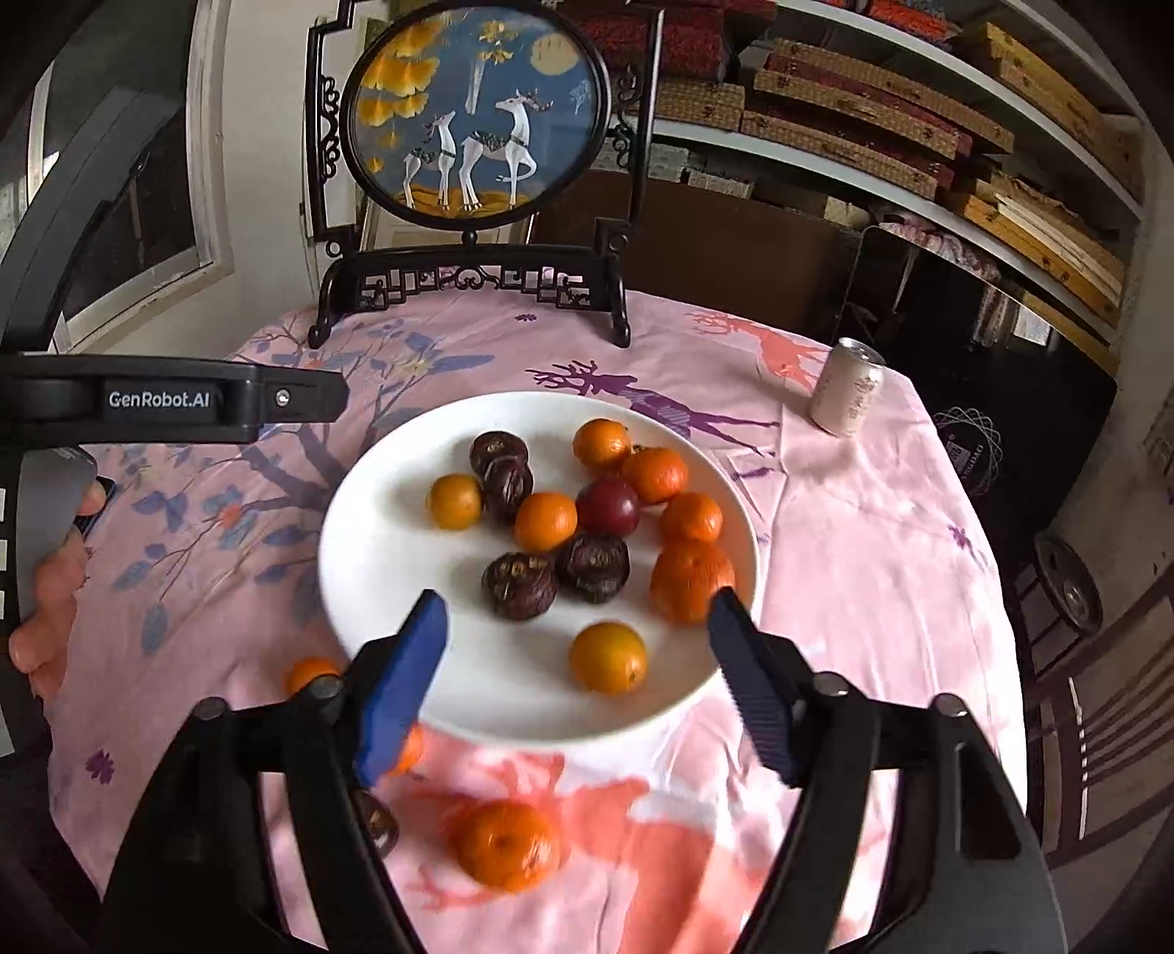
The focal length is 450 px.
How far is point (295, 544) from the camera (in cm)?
25.6
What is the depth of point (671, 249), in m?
1.045
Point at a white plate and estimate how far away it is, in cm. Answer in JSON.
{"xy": [503, 687], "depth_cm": 20.4}
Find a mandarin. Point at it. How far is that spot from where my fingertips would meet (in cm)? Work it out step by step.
Where the fingertips would meet: at (584, 603), depth: about 12.9 cm
Mandarin: at (690, 571), depth: about 22.1 cm
Ahead = object depth - fingertip depth = 22.1 - 12.9 = 9.2 cm
Right of the fingertips: about 5.5 cm
Down from the fingertips: about 1.0 cm
Total distance = sqrt(ahead^2 + right^2 + down^2) = sqrt(9.2^2 + 5.5^2 + 1.0^2) = 10.8 cm
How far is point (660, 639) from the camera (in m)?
0.231
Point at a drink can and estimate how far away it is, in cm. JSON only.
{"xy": [853, 372], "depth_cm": 36.6}
